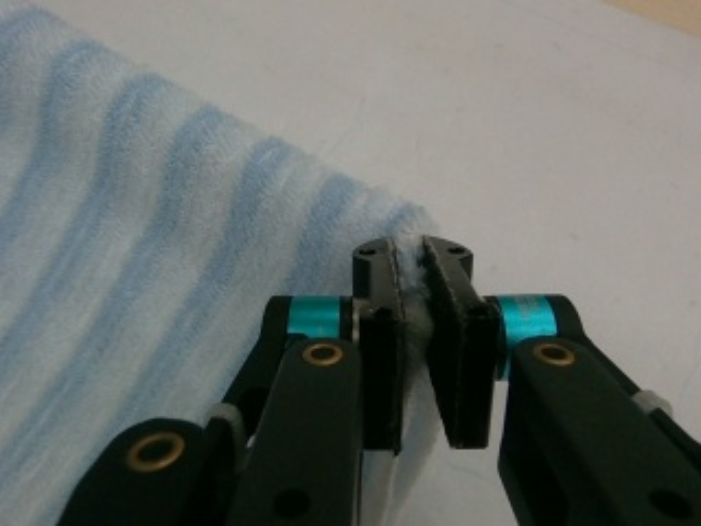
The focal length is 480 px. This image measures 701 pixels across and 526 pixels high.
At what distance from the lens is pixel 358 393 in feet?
0.20

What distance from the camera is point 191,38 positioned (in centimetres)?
19.5

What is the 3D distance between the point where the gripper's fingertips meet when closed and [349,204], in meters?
0.02

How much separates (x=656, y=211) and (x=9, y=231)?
7.89 inches

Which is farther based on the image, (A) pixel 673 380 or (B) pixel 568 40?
(B) pixel 568 40

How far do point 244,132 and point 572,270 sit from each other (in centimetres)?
10.6

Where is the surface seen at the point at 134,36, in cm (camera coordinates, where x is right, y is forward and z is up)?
(-8.8, 19.5, 9.3)

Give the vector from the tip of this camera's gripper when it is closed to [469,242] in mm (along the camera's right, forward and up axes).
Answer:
(27, 40, 13)

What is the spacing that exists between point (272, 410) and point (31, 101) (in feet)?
0.46

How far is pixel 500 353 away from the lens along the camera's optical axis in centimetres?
7.8

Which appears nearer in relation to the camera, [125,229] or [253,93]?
[125,229]

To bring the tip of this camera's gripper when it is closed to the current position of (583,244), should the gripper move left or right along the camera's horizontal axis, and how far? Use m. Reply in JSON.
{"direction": "right", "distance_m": 0.065}

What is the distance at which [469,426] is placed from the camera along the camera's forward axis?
0.260ft

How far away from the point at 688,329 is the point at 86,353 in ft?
0.54

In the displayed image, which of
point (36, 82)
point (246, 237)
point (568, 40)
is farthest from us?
point (568, 40)

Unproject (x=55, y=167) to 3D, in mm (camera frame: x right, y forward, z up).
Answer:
(-88, 143, 28)

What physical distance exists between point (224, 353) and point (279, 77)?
119mm

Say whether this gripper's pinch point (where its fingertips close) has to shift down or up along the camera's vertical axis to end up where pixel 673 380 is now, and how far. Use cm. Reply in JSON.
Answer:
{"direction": "down", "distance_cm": 2.7}

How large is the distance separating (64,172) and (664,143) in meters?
0.20

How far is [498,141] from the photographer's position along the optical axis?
0.562 feet

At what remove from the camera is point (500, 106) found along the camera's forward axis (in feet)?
0.59

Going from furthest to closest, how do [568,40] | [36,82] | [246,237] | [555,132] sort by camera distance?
[568,40] → [555,132] → [36,82] → [246,237]

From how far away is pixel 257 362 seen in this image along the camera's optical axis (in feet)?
0.24

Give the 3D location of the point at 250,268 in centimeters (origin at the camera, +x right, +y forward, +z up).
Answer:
(-2.4, 11.7, -0.1)

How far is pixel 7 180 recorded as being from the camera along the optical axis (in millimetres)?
145

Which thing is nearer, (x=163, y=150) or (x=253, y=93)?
(x=163, y=150)

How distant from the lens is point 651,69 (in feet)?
0.62
